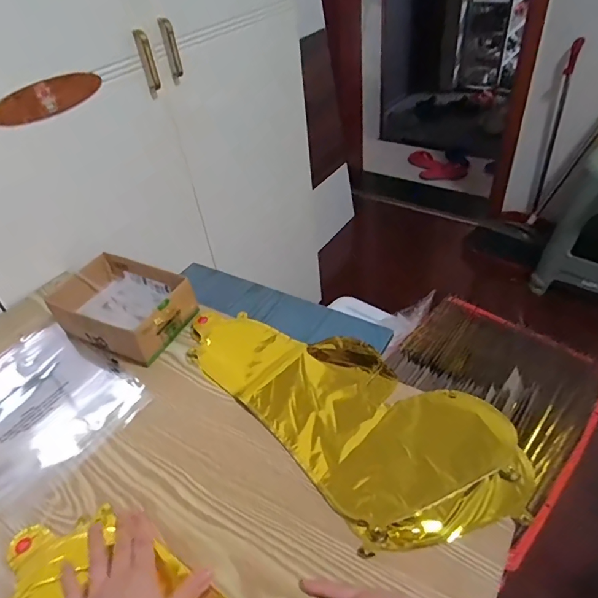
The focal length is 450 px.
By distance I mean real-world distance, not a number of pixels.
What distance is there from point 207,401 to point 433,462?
0.282 m

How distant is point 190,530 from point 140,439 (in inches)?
5.43

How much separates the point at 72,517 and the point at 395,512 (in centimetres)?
34.2

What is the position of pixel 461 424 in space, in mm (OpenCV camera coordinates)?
(186, 144, 512)

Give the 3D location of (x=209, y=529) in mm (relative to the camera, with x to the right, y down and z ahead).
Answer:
(-91, 235, 457)

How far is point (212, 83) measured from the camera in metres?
1.447

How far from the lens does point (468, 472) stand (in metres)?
0.476

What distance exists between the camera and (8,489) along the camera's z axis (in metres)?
0.512

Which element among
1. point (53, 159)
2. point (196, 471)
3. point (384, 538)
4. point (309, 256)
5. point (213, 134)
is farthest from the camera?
point (309, 256)

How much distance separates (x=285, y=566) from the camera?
42.7 centimetres

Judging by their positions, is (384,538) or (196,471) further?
(196,471)

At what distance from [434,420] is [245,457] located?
22.1cm

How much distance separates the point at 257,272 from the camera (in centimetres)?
188.0

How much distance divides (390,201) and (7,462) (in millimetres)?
2121

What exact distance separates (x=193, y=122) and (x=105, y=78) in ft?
2.584

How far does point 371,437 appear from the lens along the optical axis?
0.511m

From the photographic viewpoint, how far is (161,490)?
493 millimetres

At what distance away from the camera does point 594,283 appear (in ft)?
5.737

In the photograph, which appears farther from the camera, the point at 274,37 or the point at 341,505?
the point at 274,37

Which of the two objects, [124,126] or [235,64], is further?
[235,64]

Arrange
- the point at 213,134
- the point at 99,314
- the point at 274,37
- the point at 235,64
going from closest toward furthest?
the point at 99,314 < the point at 274,37 < the point at 235,64 < the point at 213,134

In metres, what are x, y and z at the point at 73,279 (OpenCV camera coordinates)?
(-0.346, -0.030, 0.689)

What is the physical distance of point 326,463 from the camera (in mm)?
492
